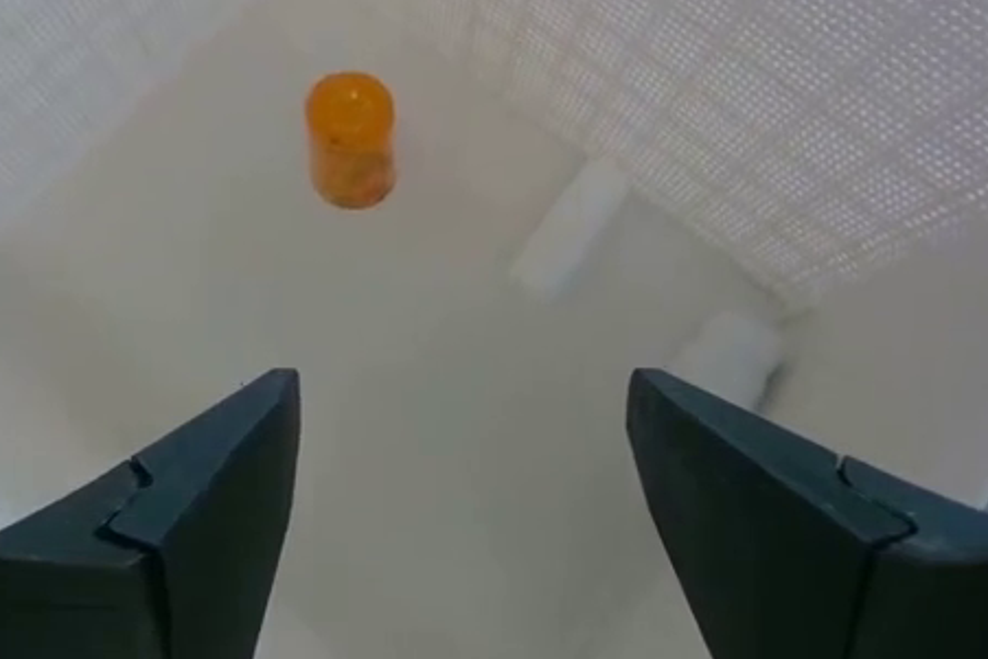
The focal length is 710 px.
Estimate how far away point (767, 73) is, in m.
0.25
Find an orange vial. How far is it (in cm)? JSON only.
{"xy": [347, 101], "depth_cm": 30.0}
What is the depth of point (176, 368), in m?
0.33
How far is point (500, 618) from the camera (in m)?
0.30
